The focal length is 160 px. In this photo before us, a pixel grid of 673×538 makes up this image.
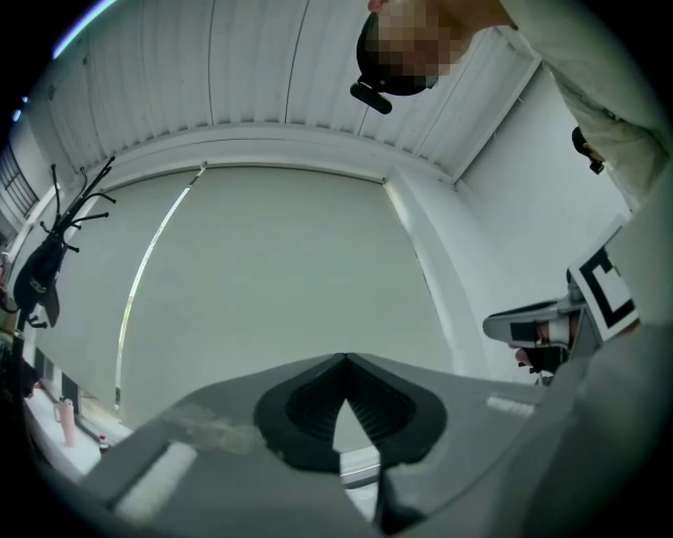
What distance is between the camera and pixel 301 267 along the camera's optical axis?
77.8 centimetres

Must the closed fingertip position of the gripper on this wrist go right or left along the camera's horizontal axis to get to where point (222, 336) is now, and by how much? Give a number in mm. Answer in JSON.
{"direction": "left", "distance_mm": 483}

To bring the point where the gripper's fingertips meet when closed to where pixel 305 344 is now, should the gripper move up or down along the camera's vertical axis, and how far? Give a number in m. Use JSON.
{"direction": "down", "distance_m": 0.241}

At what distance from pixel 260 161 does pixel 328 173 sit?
0.621 metres

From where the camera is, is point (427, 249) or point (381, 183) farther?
point (381, 183)

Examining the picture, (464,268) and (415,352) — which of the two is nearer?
(415,352)

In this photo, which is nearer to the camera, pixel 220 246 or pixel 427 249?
pixel 220 246

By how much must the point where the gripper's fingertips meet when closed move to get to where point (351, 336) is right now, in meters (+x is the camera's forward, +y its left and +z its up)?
(0.566, -0.048, -0.233)

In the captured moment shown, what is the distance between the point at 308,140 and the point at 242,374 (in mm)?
1682

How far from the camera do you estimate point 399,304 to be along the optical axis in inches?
32.31

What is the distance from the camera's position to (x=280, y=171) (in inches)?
44.93

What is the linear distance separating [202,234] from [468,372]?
5.384 ft

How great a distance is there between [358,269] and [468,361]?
2.620 feet

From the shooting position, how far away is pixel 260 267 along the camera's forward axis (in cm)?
72.0

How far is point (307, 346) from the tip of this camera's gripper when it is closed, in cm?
57.6

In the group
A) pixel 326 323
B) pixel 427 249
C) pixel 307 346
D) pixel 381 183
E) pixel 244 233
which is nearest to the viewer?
pixel 307 346

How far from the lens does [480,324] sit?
0.646m

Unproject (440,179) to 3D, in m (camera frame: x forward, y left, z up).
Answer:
(1.514, -1.184, 1.103)

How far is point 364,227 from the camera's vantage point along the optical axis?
104.1 centimetres

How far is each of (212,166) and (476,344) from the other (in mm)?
2253

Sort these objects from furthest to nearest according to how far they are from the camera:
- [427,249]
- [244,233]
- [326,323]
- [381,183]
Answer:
[381,183]
[427,249]
[244,233]
[326,323]

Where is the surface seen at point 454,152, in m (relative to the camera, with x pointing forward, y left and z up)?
(1.354, -1.368, 1.424)

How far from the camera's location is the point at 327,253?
33.76 inches

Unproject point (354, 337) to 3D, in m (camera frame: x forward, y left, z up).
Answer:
(0.676, -0.070, -0.292)

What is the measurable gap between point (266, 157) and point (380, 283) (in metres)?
1.419

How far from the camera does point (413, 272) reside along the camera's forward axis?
96.6cm

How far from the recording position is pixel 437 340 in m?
0.772
